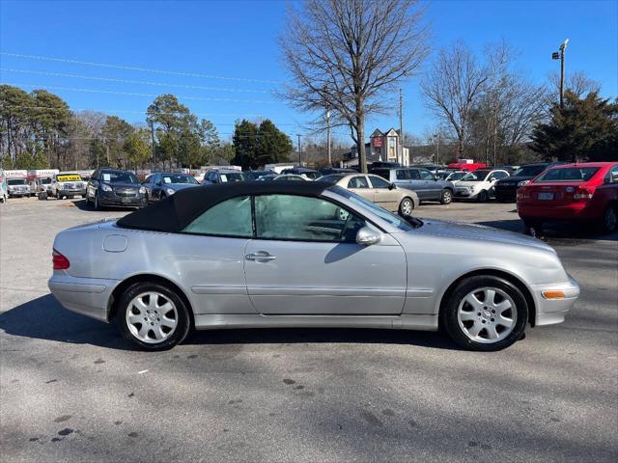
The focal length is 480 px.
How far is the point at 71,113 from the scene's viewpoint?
79062mm

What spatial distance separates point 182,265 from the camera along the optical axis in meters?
4.18

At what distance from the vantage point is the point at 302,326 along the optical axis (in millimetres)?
4258

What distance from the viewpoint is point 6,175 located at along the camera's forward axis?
4662cm

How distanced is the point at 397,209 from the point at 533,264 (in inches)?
502

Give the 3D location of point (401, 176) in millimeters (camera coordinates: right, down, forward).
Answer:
(3888, -2341, 20375)

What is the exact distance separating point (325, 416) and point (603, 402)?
1.90 metres

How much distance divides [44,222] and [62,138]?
70.9 meters

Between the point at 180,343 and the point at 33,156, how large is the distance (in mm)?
77853

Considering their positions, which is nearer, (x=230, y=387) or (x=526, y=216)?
(x=230, y=387)

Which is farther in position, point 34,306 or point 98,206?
point 98,206

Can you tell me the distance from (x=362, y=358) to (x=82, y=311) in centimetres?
257

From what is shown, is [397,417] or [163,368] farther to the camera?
[163,368]

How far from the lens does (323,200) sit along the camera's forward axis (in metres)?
4.24

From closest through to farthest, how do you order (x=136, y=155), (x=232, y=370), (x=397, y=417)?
(x=397, y=417), (x=232, y=370), (x=136, y=155)

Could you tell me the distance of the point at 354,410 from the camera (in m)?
3.28

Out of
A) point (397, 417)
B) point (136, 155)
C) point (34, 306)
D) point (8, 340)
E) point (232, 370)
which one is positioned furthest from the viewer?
point (136, 155)

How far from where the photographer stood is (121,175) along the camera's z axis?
20.6 m

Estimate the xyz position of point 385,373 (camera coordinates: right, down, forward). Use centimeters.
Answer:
(60, 112, 381)

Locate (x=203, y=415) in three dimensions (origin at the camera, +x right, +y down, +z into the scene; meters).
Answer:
(-0.72, 1.25, 3.27)

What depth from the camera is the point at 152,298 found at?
425 cm

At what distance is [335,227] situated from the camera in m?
4.20

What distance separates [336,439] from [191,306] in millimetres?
1870
